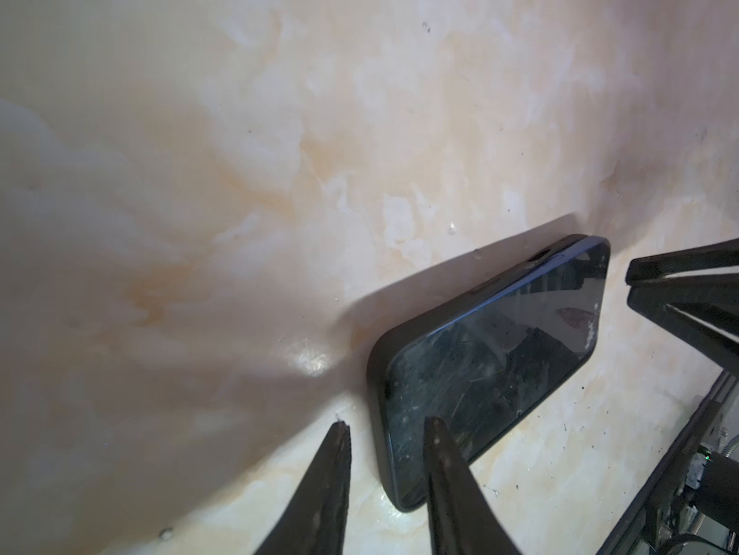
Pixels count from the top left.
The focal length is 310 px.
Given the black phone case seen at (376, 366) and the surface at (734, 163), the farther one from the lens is the surface at (734, 163).
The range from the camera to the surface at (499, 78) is 124 millimetres.
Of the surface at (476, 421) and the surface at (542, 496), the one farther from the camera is the surface at (542, 496).
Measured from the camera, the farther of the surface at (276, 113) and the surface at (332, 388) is the surface at (332, 388).
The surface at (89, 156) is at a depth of 70 millimetres.
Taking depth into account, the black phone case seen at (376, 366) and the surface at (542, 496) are 174 millimetres apart.
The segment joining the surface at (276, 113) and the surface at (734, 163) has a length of 465 millimetres.
